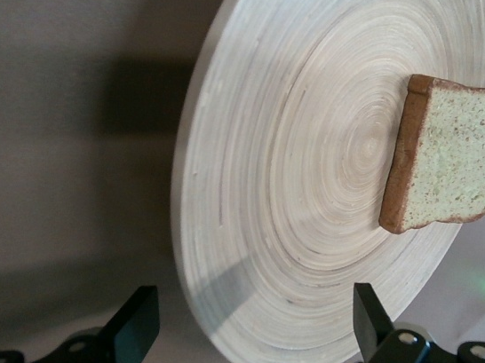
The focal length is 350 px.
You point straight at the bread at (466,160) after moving 15.7 cm right and 5.5 cm up.
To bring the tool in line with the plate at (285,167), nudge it right.
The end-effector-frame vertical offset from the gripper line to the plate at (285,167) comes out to 5.8 cm up.
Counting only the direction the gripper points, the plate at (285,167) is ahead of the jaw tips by 2.6 cm.
